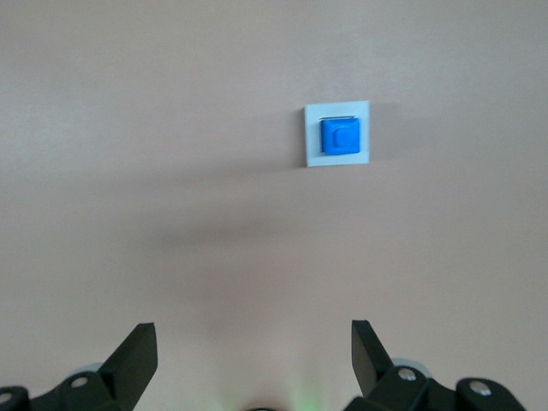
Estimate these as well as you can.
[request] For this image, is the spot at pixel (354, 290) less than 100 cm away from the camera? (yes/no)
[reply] yes
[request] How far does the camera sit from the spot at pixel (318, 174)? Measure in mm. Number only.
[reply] 577
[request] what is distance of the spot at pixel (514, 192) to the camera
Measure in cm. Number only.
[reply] 56.8
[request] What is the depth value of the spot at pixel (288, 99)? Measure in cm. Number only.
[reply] 55.0
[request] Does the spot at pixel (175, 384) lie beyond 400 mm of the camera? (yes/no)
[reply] yes
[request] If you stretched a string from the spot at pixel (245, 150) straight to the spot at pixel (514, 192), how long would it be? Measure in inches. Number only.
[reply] 18.6
